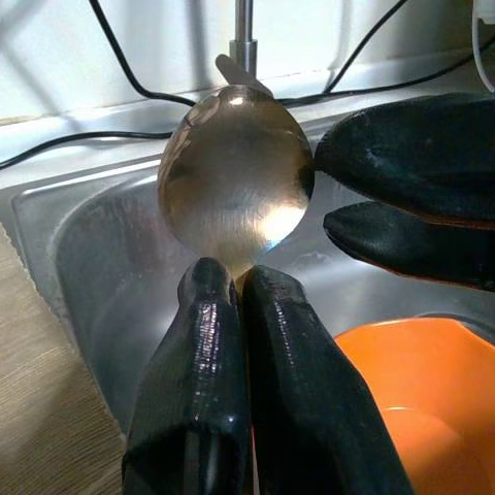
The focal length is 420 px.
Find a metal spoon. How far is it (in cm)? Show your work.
Pixel: (236, 180)
Edges: (175, 235), (293, 118)
Apparent size = √((293 − 175)² + (235 − 118)²) = 166 px
Real size ≈ 4.8 cm
Depth = focal length × real size ÷ apparent size = 420 × 4.8 ÷ 166 = 12.1 cm
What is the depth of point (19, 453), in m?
0.14
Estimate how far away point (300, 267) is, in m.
0.53
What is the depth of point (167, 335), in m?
0.07
